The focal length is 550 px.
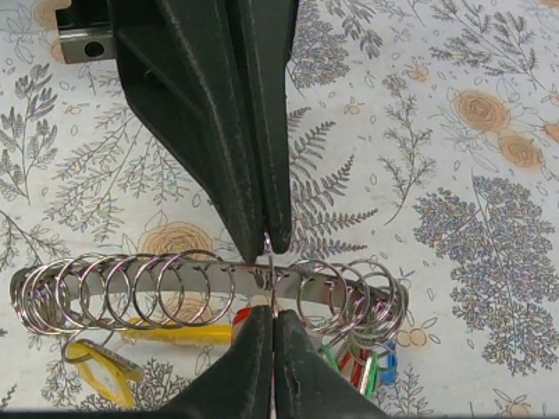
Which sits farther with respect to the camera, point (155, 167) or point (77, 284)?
point (155, 167)

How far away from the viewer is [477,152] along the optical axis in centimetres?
36.1

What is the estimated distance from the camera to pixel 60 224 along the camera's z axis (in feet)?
0.952

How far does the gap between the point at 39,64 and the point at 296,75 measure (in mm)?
169

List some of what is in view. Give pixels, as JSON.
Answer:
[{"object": "keyring", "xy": [149, 288]}]

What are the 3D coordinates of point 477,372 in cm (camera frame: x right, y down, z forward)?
(10.0, 8.3, 27.0)

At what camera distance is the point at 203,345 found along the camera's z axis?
0.261 metres

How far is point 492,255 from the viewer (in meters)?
0.314

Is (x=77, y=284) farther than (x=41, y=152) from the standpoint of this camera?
No

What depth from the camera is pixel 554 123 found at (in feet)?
1.269

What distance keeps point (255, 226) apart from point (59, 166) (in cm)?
21.3

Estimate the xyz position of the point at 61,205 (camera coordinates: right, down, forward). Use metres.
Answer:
(-0.119, -0.002, 0.297)

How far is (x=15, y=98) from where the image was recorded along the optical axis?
0.339 m

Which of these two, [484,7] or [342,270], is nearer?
[342,270]

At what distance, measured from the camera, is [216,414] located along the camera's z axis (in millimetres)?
77

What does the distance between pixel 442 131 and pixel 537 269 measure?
4.35 inches

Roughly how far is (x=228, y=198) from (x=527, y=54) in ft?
1.222

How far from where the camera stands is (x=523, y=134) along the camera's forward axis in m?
0.376
